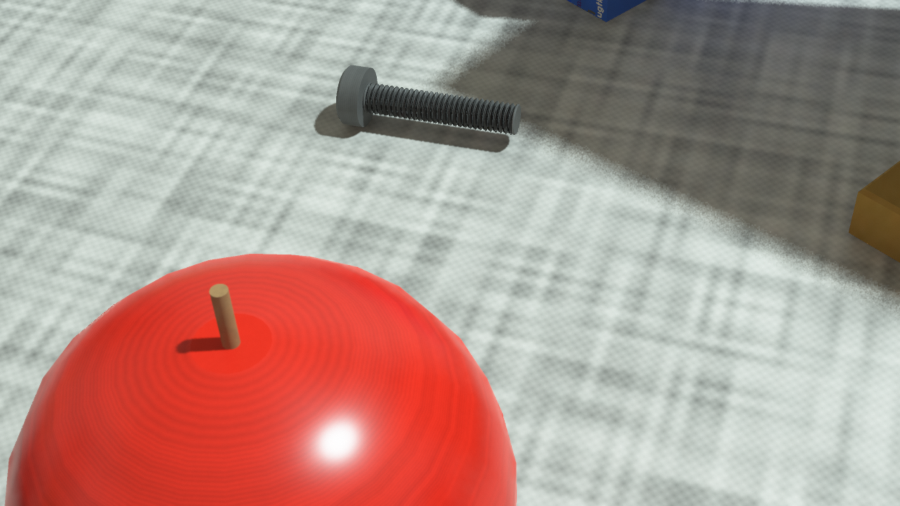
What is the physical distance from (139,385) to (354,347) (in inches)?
1.16

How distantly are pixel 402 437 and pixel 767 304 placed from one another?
0.422 ft

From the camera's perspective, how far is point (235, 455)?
0.531 ft

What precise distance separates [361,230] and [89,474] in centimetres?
13.7

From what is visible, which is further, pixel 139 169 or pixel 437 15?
pixel 437 15

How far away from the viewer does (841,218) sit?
0.957 ft

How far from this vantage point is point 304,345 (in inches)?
6.81

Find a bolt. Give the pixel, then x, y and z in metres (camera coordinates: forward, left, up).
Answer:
(417,105), at (0.315, 0.008, 0.037)

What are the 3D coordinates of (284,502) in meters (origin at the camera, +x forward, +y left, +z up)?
(0.161, 0.021, -0.032)

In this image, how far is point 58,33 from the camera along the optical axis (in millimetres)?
363

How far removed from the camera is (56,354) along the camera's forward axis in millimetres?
271

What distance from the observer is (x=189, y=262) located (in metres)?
0.29

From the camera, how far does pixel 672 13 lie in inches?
14.06

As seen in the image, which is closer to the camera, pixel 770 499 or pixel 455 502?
pixel 455 502

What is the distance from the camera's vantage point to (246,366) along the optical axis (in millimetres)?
169

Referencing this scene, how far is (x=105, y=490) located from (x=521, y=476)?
0.10 m

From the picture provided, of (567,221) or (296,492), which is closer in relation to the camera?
(296,492)

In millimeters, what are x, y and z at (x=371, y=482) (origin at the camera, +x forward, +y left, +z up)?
(165, 10, -30)
